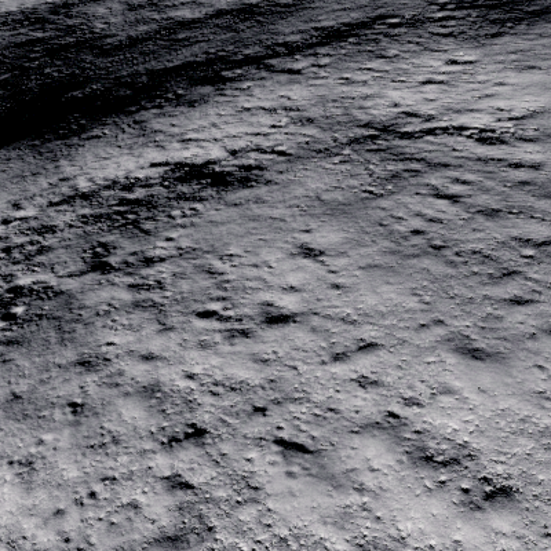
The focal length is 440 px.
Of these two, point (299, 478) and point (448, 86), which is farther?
point (448, 86)

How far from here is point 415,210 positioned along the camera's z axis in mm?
13969

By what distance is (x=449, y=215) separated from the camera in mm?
13168

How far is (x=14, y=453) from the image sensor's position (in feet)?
34.7

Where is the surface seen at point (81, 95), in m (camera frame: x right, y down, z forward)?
(-15.71, -14.79, 40.48)

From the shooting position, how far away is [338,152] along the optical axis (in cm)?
1932

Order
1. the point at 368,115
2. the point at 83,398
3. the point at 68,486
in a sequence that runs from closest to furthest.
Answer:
the point at 68,486 → the point at 83,398 → the point at 368,115

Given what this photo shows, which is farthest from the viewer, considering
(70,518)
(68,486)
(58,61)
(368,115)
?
(58,61)

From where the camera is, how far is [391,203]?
14737 millimetres

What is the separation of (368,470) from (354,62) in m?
27.8

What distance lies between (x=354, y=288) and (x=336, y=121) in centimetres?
1318

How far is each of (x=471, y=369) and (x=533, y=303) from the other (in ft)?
8.06

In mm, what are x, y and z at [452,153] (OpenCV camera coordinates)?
(6806, -4617, 16361)

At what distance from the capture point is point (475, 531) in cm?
602

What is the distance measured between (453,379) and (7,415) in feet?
35.8

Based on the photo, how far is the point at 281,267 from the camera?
13.6 metres

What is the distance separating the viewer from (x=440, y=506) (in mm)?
6477

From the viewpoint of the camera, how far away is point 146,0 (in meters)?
61.1

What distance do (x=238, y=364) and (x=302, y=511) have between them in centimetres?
415

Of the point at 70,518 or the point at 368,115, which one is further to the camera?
the point at 368,115

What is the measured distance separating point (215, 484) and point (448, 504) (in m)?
4.18

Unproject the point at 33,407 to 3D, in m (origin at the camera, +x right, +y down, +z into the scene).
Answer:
(-5.96, 3.36, 11.80)
